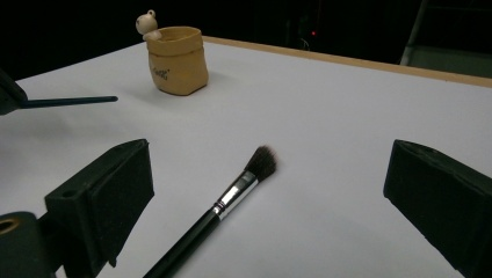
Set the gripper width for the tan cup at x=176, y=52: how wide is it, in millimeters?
Just about 77 mm.
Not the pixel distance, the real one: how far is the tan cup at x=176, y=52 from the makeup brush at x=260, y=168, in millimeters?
Approximately 201 mm.
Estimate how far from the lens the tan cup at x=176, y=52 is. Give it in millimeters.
It's about 320 mm away.
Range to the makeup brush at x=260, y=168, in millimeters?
207 mm, roughly.
